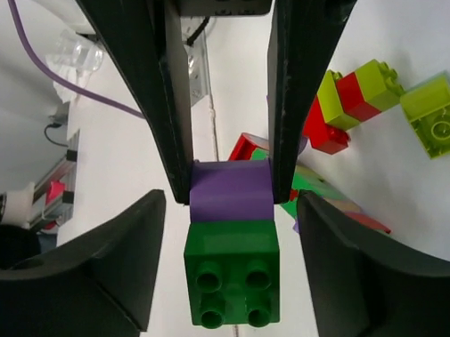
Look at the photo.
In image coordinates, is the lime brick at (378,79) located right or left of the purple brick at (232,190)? right
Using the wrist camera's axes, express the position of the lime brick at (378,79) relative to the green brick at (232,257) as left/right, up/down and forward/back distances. right by 11.3 cm, then up by 9.0 cm, then forward by 16.3 cm
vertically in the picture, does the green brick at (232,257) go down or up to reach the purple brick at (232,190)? up
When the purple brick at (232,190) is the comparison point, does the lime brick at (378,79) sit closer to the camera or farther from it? farther
